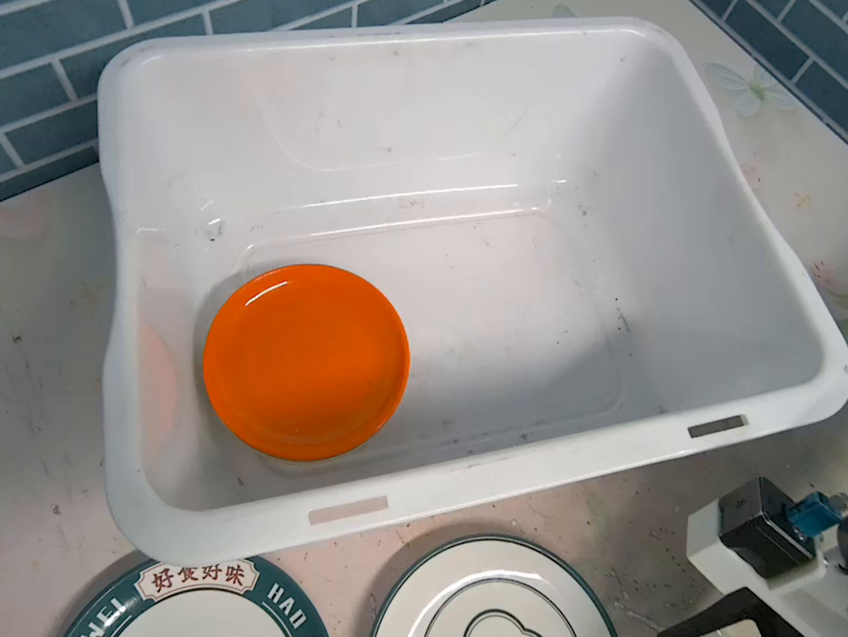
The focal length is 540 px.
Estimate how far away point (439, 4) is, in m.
0.62
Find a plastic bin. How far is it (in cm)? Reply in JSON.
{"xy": [702, 187], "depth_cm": 40.3}
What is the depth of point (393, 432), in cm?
42.6
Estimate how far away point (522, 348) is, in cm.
46.8
